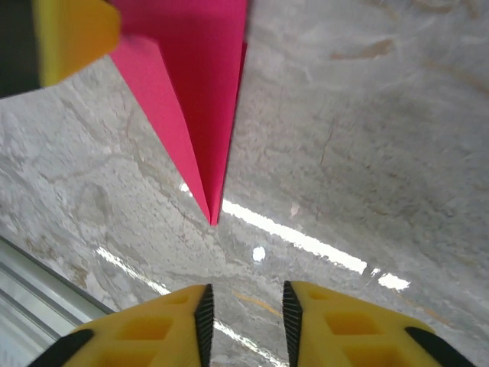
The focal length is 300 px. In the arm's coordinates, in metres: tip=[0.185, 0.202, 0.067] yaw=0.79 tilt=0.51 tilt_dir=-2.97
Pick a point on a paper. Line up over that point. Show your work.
Paper: at (179, 56)
Going straight down, the gripper lands at: (296, 239)
Gap right in the image ~ -0.051 m
Gap up in the image ~ 0.087 m
Image right, in the arm's axes = (cos(yaw), sin(yaw)) = (cos(0.79), sin(0.79)) = (0.704, 0.710)
Image up, in the arm's axes = (-sin(yaw), cos(yaw)) = (-0.710, 0.704)
Move = gap right * image right + gap up * image up = -0.051 * (0.704, 0.710) + 0.087 * (-0.710, 0.704) = (-0.098, 0.025) m
Target = tip + move = (0.185, 0.202) + (-0.098, 0.025) = (0.087, 0.227) m
Distance to move = sqrt((-0.098)**2 + 0.025**2) = 0.101 m
Lined up to begin with (within 0.02 m)? 0.101 >= 0.02, so no
